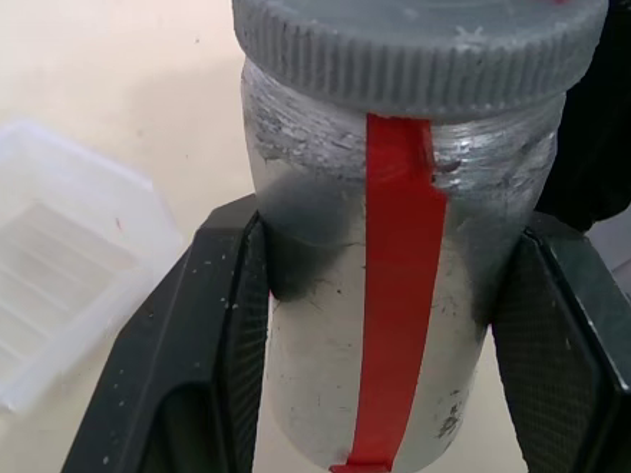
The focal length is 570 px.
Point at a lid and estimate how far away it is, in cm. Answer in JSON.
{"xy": [380, 12], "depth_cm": 6.2}
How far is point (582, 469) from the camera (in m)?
0.06
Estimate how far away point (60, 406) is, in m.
0.21
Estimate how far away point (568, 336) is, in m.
0.07
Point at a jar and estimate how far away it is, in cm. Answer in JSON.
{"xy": [418, 42], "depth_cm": 5.7}
